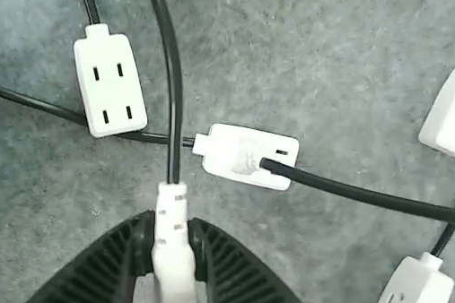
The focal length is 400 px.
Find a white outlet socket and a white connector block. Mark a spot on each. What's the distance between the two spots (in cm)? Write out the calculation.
White outlet socket: pixel (110, 90), depth ≈ 20.4 cm
White connector block: pixel (247, 156), depth ≈ 21.7 cm
Difference across the image ≈ 7.8 cm
Depth difference = 21.7 − 20.4 = 1.3 cm
Total distance = √(difference across the image² + depth difference²) = √(7.8² + 1.3²) = 7.9 cm
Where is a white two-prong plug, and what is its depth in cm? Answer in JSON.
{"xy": [171, 256], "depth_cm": 11.6}
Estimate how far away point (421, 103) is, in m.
0.248
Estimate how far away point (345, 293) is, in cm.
26.1
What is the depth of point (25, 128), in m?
0.222
